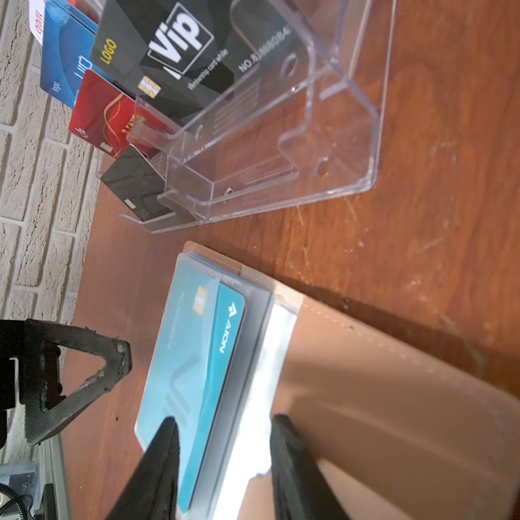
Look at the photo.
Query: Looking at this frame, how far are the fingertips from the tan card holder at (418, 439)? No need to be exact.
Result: 5 cm
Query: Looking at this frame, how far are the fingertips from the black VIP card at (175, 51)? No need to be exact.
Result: 13 cm
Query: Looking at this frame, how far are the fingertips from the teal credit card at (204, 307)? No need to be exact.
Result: 5 cm
